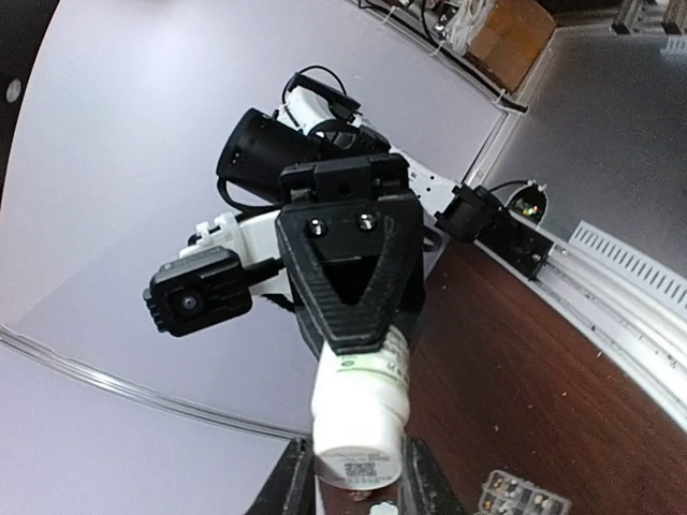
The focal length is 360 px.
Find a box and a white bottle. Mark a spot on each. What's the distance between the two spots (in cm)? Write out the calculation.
Box: at (511, 40), depth ~ 60.7 cm
White bottle: at (361, 407), depth ~ 8.8 cm
Difference in the image plane ~ 61.0 cm
Depth difference = 60.7 - 8.8 = 51.9 cm
Distance = sqrt(difference in the image plane**2 + depth difference**2) = sqrt(61.0**2 + 51.9**2) = 80.1 cm
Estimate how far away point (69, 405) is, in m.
0.66
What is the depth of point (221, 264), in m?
0.17
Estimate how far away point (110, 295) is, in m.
0.69
